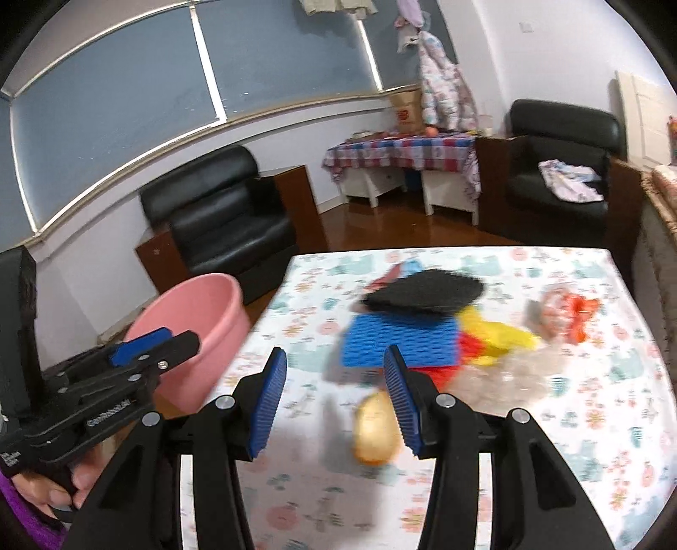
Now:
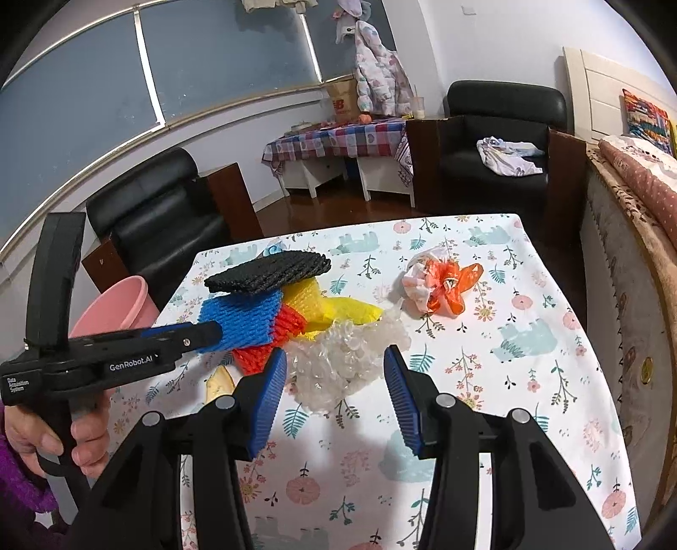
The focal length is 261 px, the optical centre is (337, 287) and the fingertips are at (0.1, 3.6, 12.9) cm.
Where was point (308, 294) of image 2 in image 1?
[470, 317]
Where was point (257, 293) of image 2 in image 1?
[433, 313]
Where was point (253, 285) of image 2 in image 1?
[432, 306]
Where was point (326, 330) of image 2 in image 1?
[505, 355]
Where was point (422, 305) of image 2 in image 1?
[558, 333]
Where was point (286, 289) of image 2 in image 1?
[460, 312]
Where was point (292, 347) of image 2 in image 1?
[471, 372]
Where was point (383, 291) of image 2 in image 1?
[519, 317]
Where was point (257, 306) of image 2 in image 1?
[434, 326]
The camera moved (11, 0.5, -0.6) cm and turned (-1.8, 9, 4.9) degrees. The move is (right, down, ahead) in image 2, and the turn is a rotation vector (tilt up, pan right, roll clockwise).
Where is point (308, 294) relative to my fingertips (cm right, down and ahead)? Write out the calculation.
Same point in image 1: (470, 317)
Lens distortion: too large to triangulate
Estimated depth ≈ 22.3 cm
Right of the camera = (x - centre x) · depth / focal length = (308 - 337) · 22.3 / 261 = -2.5 cm
Down from the camera = (y - centre y) · depth / focal length = (294 - 287) · 22.3 / 261 = 0.6 cm
Offset = (right, down, depth) - fingertips = (-2.5, 0.6, 22.3) - (0.1, 3.6, 12.9) = (-2.6, -3.0, 9.4) cm
Is that point where the fingertips would close? no
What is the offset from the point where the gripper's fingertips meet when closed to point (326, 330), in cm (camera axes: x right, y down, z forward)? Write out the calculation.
Same point in image 1: (505, 355)
Lens distortion: too large to triangulate
Estimated depth ≈ 18.3 cm
Right of the camera = (x - centre x) · depth / focal length = (326 - 337) · 18.3 / 261 = -0.8 cm
Down from the camera = (y - centre y) · depth / focal length = (330 - 287) · 18.3 / 261 = 3.0 cm
Offset = (right, down, depth) - fingertips = (-0.8, 3.0, 18.3) - (0.1, 3.6, 12.9) = (-0.9, -0.6, 5.4) cm
Is that point where the fingertips would close? no
